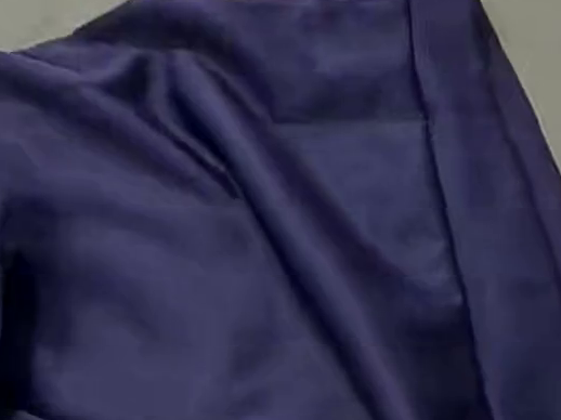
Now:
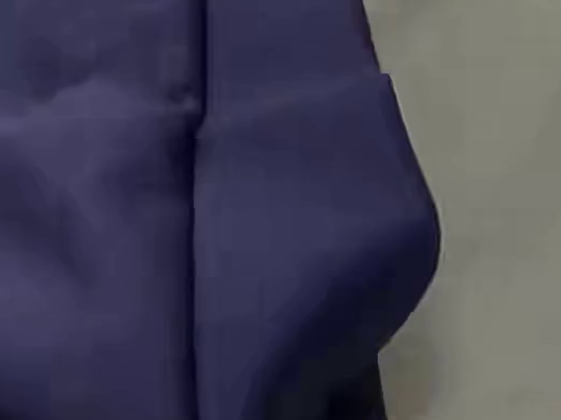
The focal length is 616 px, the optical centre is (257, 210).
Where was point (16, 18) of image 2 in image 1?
out of view
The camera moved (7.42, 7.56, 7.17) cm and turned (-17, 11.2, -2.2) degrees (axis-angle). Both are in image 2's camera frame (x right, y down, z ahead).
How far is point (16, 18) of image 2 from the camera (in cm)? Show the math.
Match in image 1: out of view, so can't triangulate
Estimated depth ≈ 17.7 cm
